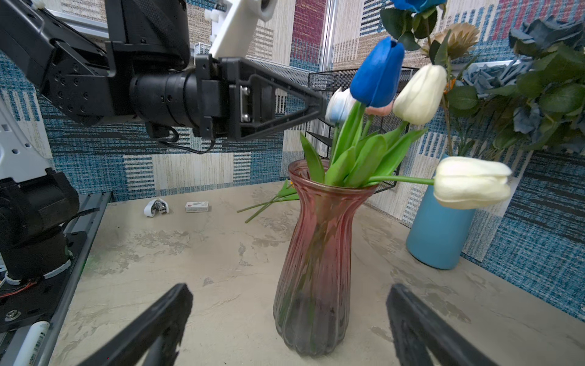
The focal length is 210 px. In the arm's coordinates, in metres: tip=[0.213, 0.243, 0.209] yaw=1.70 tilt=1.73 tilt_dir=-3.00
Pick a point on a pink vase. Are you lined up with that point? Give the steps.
Pink vase: pixel (313, 253)
Where the gripper would land if lowered straight down: below the picture
Gap right in the picture ≈ 0.036 m
Gap up in the picture ≈ 0.120 m
Picture right, in the arm's axes = (cos(yaw), sin(yaw)) = (cos(1.70), sin(1.70)) = (-0.129, 0.992)
Picture up, in the arm's axes = (-sin(yaw), cos(yaw)) = (-0.992, -0.129)
Move = gap right × picture right + gap up × picture up = 0.036 × (-0.129, 0.992) + 0.120 × (-0.992, -0.129) = (-0.124, 0.020) m
New position = tip + move = (0.213, 0.243) + (-0.124, 0.020) = (0.089, 0.263) m
Length of the move = √((-0.124)² + 0.020²) = 0.126 m
Lined up (within 0.02 m)? 0.126 ≥ 0.02, so no
